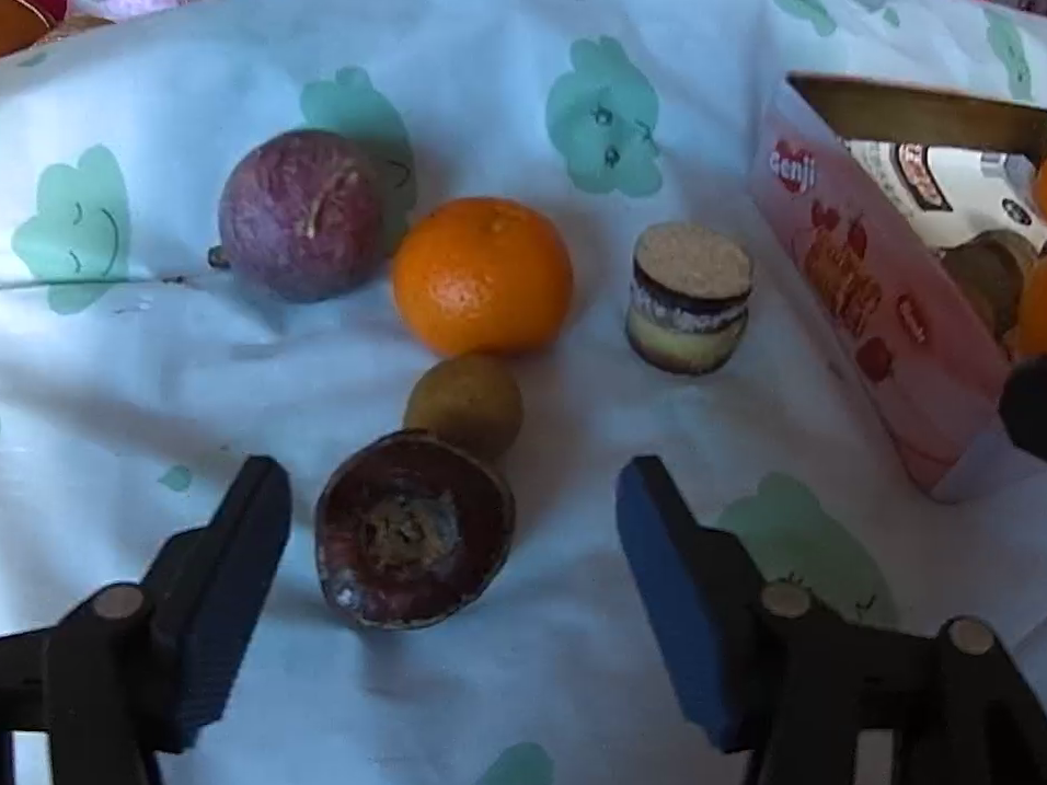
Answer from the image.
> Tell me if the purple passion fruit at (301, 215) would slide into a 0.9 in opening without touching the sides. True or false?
False.
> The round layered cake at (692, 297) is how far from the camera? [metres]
0.158 m or so.
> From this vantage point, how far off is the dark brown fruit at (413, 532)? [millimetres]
I'd say 120 mm.
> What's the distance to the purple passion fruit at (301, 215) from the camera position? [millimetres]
Close to 168 mm.
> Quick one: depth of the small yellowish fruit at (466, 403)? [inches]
Estimated at 5.8 in.
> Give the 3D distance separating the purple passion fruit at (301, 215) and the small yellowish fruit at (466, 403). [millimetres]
64 mm or so.
